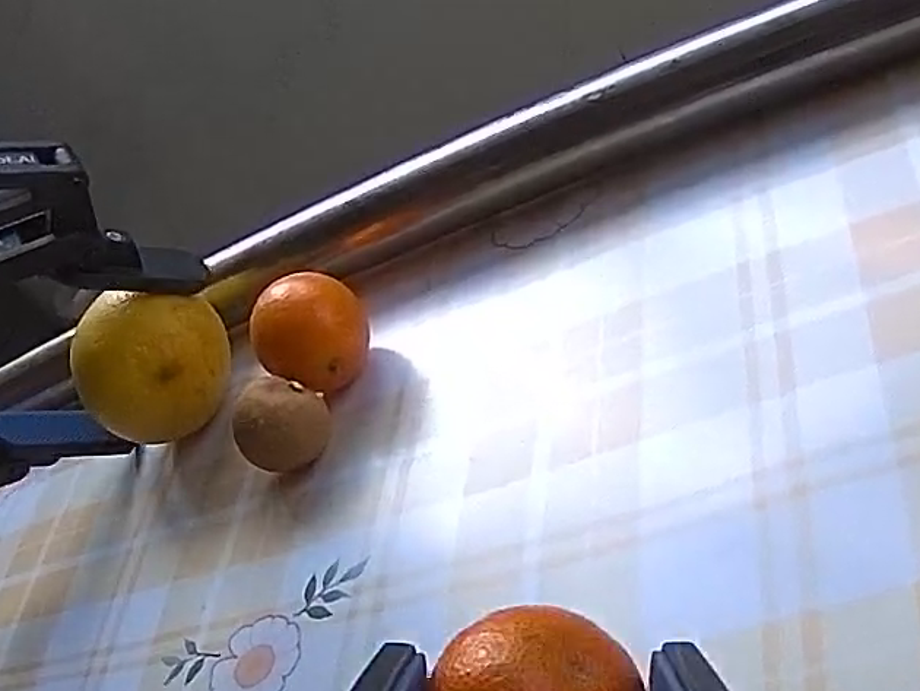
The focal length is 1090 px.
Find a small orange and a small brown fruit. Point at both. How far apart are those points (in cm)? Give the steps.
Small orange: pixel (305, 329), depth: about 31.1 cm
Small brown fruit: pixel (282, 428), depth: about 29.8 cm
Gap across the image: about 2.9 cm
Depth gap = 31.1 - 29.8 = 1.3 cm
Distance = sqrt(gap across the image^2 + depth gap^2) = sqrt(2.9^2 + 1.3^2) = 3.2 cm
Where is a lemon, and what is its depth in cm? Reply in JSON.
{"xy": [152, 355], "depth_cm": 33.2}
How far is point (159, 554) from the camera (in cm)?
32.6
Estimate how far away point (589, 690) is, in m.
0.127
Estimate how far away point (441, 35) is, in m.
1.371
